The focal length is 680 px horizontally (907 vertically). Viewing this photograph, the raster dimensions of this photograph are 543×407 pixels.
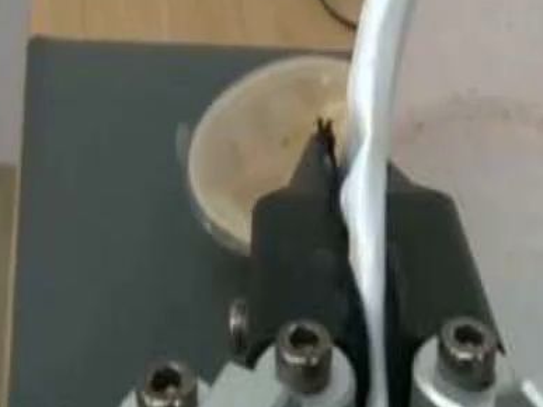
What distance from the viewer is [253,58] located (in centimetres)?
69.3

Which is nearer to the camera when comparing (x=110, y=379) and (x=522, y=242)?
(x=522, y=242)

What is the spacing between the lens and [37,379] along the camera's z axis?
45.4 cm

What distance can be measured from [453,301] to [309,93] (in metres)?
0.496

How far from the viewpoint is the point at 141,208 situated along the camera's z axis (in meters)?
0.554

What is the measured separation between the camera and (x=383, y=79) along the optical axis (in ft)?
0.377

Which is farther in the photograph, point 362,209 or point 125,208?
point 125,208

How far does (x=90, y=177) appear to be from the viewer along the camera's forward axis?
56.4cm

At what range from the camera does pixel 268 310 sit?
0.101 metres

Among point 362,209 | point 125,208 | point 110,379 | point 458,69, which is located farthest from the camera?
point 125,208

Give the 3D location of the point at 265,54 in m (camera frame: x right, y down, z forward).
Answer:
(-0.006, -0.116, 0.704)

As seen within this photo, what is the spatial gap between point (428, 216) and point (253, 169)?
445 millimetres

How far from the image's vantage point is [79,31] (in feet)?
2.221

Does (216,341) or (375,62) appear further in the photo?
(216,341)

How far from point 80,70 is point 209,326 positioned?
0.799 feet

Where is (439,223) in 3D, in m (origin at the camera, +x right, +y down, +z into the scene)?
(0.028, 0.002, 0.113)

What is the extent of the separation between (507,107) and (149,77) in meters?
0.488

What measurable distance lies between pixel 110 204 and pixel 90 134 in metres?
0.067

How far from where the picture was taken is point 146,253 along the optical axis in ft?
1.738

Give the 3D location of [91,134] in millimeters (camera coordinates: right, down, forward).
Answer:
(-155, -45, 591)

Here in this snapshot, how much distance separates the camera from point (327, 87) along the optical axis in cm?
59.2

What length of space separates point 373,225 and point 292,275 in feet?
0.047

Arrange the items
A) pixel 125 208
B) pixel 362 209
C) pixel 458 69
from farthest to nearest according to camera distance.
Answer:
pixel 125 208 > pixel 458 69 > pixel 362 209
